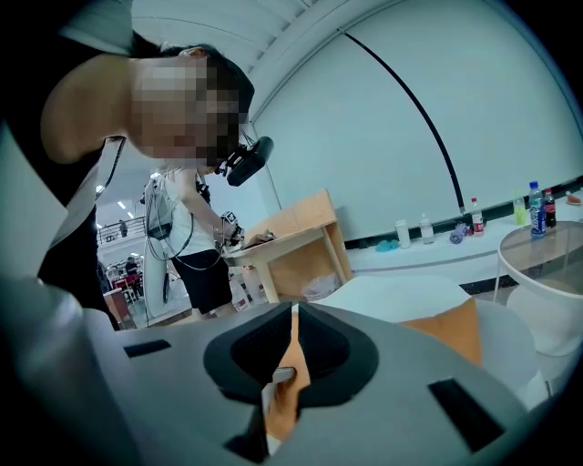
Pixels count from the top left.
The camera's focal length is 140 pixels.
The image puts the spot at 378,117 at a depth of 772 mm.
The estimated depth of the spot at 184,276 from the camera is 683 mm.
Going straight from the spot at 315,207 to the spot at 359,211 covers 383 mm.
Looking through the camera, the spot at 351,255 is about 1168 mm away.
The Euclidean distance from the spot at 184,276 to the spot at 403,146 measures 1704 mm.
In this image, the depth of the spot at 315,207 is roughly 1151 mm.
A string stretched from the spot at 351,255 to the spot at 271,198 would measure 1185 mm.
